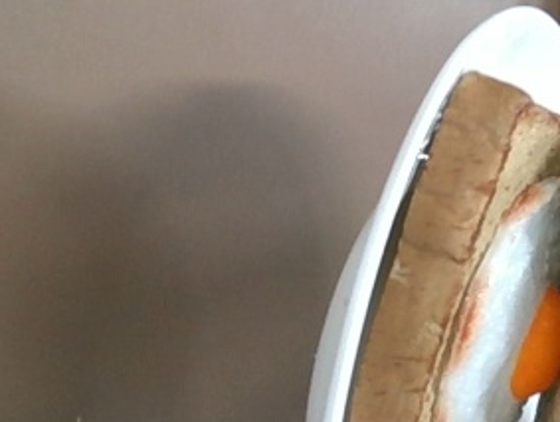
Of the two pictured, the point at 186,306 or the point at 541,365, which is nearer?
the point at 541,365

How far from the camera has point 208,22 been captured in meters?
0.29

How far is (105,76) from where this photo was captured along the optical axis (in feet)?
0.82

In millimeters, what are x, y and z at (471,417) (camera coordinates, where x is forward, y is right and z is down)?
(192, 50, 54)

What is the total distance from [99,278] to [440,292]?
128 mm

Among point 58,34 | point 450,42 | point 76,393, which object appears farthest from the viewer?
point 450,42

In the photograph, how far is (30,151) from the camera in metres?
0.23

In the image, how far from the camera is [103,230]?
257 millimetres

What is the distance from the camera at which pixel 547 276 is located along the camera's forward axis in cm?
19.9

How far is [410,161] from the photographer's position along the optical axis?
168 millimetres

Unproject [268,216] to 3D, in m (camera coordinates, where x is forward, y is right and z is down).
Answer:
(0.336, -0.004, 0.003)

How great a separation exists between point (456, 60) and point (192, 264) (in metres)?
0.15

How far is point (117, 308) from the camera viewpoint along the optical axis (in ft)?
0.87

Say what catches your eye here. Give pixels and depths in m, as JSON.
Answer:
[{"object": "egg-bearing slice", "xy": [458, 359], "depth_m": 0.182}]

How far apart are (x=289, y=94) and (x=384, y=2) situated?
0.310 feet

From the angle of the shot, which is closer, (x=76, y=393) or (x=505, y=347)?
(x=505, y=347)

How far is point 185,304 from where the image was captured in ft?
0.97

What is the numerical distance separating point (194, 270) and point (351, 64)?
139mm
